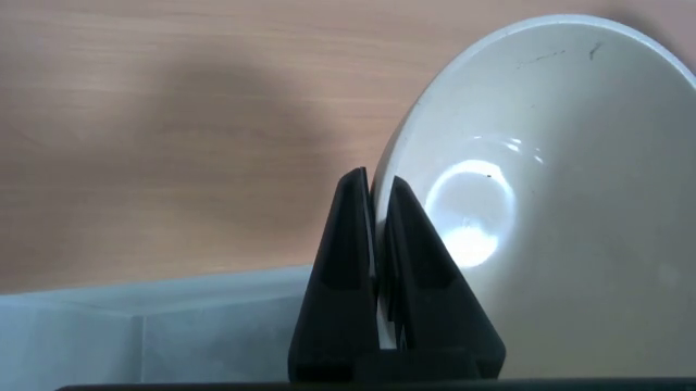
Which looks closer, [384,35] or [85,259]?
[85,259]

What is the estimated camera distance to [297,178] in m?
0.30

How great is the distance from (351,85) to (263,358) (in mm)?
802

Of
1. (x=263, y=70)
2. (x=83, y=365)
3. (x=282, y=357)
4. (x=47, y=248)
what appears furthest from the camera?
(x=282, y=357)

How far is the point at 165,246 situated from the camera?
254 mm

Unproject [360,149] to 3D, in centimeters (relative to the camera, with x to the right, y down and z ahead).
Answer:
(1.2, -4.5, 32.1)

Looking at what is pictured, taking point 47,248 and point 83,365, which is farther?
point 83,365

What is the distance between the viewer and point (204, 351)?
874mm

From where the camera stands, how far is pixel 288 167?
0.30m

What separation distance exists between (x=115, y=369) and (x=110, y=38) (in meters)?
0.77

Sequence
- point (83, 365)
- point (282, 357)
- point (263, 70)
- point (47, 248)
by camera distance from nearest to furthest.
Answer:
1. point (47, 248)
2. point (263, 70)
3. point (83, 365)
4. point (282, 357)

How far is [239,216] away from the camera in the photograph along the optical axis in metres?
0.28

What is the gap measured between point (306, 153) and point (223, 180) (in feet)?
0.24

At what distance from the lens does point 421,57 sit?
376mm

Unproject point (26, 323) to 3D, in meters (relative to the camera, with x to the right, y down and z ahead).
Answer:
(-0.395, 0.152, 0.432)

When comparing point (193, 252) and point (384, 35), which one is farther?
point (384, 35)

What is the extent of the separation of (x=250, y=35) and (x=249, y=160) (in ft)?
0.42

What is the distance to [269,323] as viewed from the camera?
3.064 feet

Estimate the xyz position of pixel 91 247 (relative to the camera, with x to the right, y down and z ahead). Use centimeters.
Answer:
(-17.6, 3.3, 24.2)

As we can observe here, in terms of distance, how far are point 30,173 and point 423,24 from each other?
1.259 feet

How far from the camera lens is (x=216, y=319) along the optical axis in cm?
89.8

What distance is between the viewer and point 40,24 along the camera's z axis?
0.28 metres

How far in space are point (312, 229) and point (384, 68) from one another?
182mm
